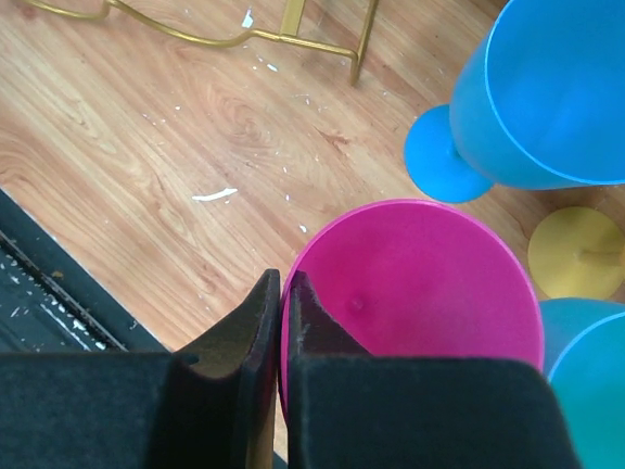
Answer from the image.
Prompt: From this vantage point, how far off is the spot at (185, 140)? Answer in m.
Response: 0.320 m

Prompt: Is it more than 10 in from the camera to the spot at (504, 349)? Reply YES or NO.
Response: NO

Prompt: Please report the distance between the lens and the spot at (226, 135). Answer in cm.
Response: 32.0 cm

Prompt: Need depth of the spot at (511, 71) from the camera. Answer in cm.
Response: 21.8 cm

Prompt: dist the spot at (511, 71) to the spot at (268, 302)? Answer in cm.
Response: 18.8 cm

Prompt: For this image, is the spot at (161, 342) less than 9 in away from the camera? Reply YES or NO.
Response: NO

